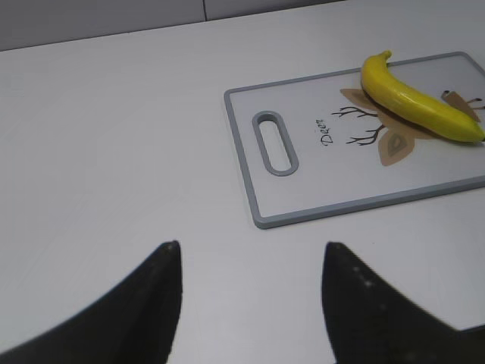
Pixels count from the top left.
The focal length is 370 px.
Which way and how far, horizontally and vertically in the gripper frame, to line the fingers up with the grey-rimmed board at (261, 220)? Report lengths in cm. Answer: The gripper should go 1.4 centimeters right and 11.0 centimeters down.
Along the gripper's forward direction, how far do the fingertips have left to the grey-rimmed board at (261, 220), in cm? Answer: 24.1 centimeters more.
